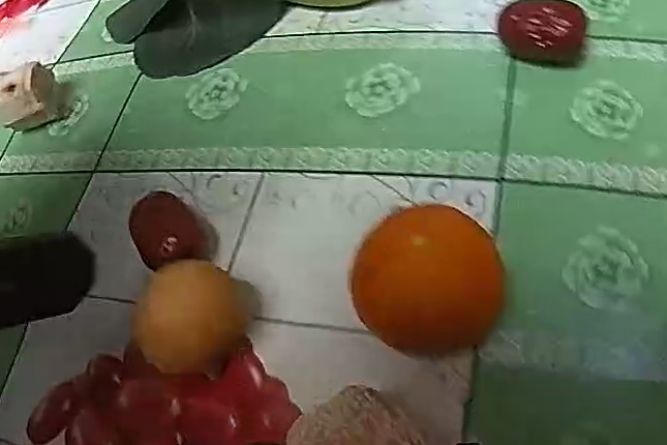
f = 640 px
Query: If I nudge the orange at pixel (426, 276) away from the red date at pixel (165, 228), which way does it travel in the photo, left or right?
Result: right
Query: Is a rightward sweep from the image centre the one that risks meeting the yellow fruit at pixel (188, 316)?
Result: no
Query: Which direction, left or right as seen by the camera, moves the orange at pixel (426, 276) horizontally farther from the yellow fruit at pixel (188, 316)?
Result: right
